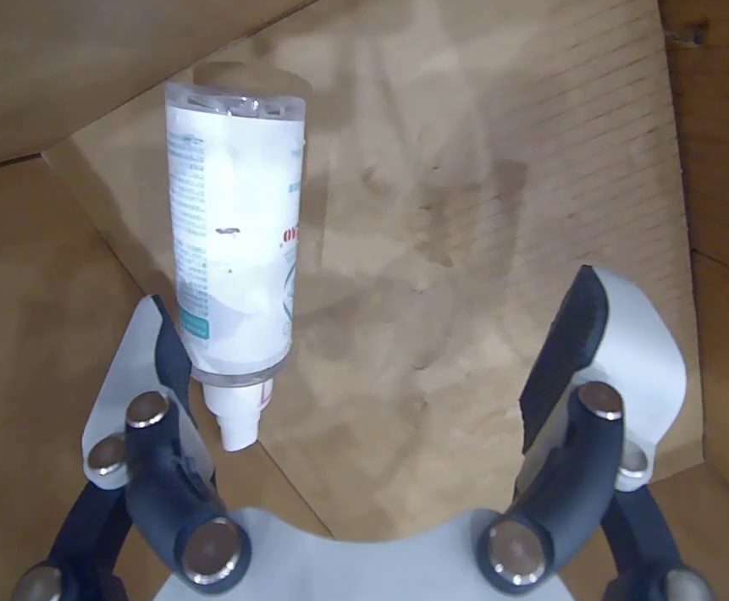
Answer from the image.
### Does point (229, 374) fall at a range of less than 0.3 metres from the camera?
yes

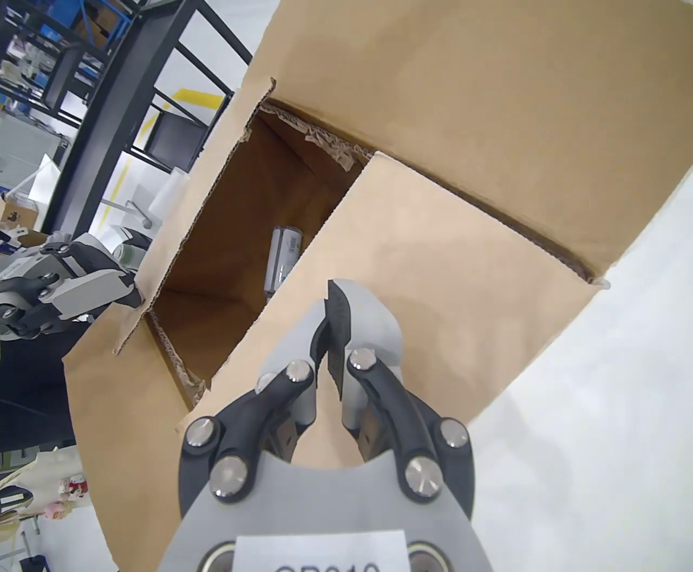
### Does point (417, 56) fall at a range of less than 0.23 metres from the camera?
yes

